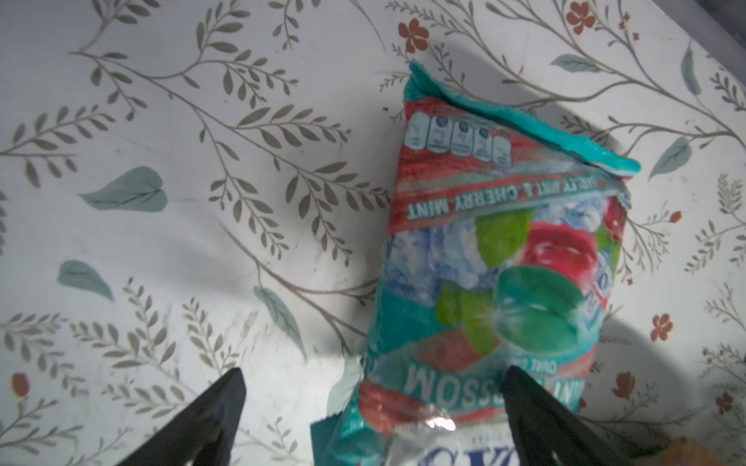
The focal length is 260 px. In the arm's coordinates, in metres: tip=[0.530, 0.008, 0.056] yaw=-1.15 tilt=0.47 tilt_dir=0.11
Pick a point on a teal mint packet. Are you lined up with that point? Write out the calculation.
Teal mint packet: at (496, 262)
Going straight down, the gripper lands at: (371, 384)
Gap right in the picture ≈ 0.042 m
Gap up in the picture ≈ 0.042 m
Picture right, in the arm's axes = (cos(yaw), sin(yaw)) = (cos(-1.15), sin(-1.15)) = (0.408, -0.913)
Picture up, in the arm's axes = (-sin(yaw), cos(yaw)) = (0.913, 0.408)
Move = gap right × picture right + gap up × picture up = 0.042 × (0.408, -0.913) + 0.042 × (0.913, 0.408) = (0.055, -0.021) m
Target = tip + move = (0.530, 0.008) + (0.055, -0.021) = (0.585, -0.013) m
Length of the move = √(0.055² + (-0.021)²) = 0.059 m
Lined up (within 0.02 m)? 0.059 ≥ 0.02, so no
